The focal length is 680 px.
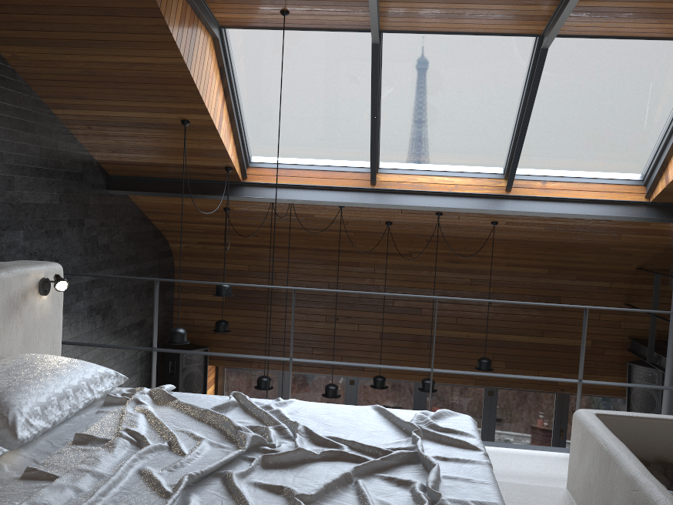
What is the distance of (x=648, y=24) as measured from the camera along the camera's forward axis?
507 cm

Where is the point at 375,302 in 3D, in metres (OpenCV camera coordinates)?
(0.51, 0.66, 9.01)

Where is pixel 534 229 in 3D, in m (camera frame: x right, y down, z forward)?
(2.15, -0.25, 7.46)

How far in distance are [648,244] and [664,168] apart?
5.24ft

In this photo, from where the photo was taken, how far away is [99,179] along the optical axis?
6739 millimetres

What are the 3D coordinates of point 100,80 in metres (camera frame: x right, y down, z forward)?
(-1.80, -1.31, 5.21)

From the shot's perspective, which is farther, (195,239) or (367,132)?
(195,239)

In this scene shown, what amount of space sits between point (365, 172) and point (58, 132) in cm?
286

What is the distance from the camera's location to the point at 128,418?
2.42m

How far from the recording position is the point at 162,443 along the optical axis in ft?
7.39

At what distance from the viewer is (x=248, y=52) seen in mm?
5902

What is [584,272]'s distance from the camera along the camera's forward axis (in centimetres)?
855

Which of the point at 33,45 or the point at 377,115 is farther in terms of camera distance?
the point at 377,115

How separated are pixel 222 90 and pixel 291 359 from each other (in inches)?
104

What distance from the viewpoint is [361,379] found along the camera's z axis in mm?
9562

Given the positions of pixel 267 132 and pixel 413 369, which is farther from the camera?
pixel 267 132

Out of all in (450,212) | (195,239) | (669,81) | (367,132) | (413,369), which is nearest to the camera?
(413,369)

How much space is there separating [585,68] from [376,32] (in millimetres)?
1827

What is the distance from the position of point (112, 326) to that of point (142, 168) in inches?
69.1

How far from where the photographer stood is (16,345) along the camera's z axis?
9.62 ft

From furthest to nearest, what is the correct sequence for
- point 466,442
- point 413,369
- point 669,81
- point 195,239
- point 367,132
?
point 195,239, point 367,132, point 669,81, point 413,369, point 466,442

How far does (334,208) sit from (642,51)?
3.26 metres

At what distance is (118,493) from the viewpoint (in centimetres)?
184
